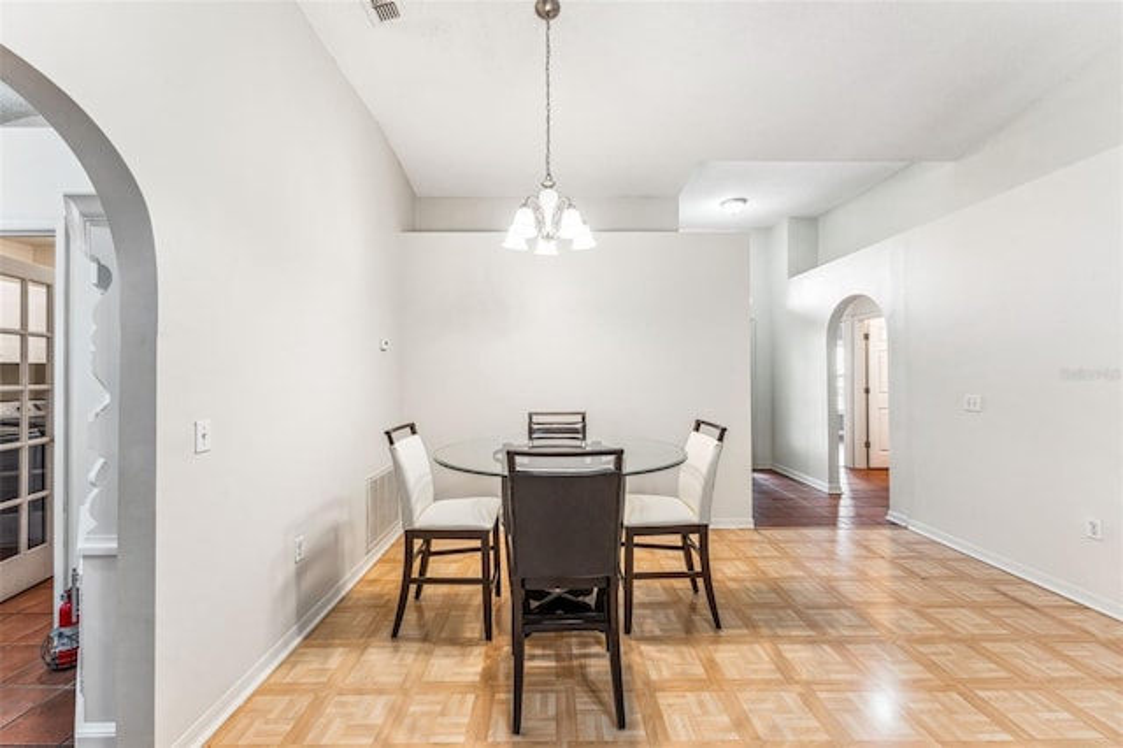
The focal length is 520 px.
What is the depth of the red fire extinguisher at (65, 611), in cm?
223.0
